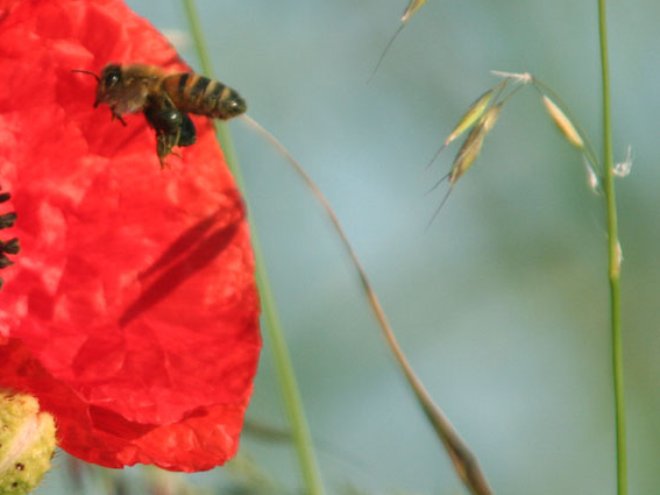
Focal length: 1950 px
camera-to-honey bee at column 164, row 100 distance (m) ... 0.164
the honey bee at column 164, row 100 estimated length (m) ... 0.015
